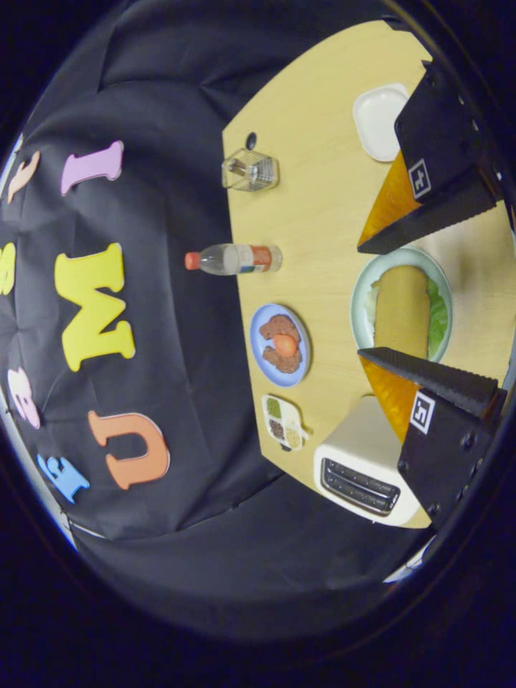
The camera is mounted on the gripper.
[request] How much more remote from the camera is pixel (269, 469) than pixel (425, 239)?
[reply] 0.718 m
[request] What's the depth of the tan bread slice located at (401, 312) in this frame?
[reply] 0.252 m
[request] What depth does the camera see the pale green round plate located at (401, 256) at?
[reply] 0.246 m
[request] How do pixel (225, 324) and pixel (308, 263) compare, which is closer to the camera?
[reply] pixel (308, 263)
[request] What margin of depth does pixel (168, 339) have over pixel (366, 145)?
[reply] 0.461 m
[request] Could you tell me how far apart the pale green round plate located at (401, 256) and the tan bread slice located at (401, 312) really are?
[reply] 0.080 m
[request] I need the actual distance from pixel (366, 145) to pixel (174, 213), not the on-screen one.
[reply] 0.653 m
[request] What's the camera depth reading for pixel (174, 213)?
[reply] 0.605 m
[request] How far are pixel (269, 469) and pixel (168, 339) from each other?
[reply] 0.729 m
